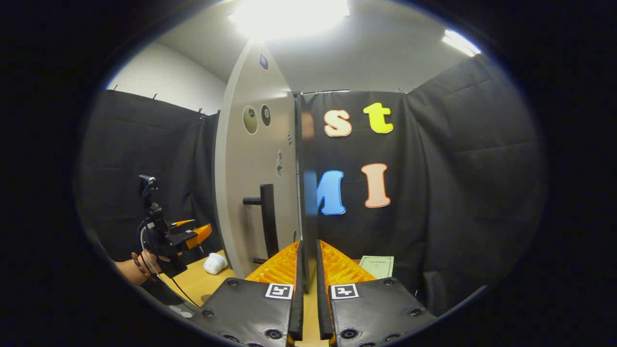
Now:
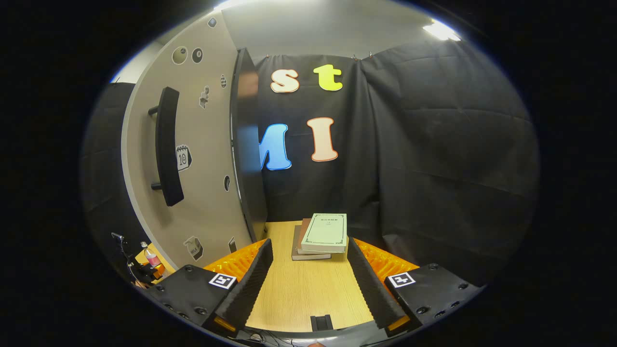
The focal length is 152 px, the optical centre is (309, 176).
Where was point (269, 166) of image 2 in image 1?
[324, 211]
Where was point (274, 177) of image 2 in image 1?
[329, 221]
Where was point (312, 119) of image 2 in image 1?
[366, 165]
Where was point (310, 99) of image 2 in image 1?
[363, 143]
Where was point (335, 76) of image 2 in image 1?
[385, 116]
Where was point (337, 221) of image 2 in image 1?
[384, 264]
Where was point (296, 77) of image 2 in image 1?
[347, 119]
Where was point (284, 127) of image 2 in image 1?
[340, 174]
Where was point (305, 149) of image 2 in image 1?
[359, 195]
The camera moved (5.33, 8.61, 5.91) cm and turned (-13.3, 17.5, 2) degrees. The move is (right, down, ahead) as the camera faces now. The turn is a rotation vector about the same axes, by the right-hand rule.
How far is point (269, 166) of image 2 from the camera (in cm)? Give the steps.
Match in image 1: (324, 211)
Lens distortion: small
Corrected for the turn = (324, 211) rotated by (13.3, -17.5, -2) degrees = (278, 175)
Shift in x = 278 - 269 = 9 px, too small to triangulate
Estimated depth ~ 87.3 cm
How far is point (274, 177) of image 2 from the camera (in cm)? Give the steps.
Match in image 1: (329, 221)
Lens distortion: too large to triangulate
Estimated depth ~ 88.4 cm
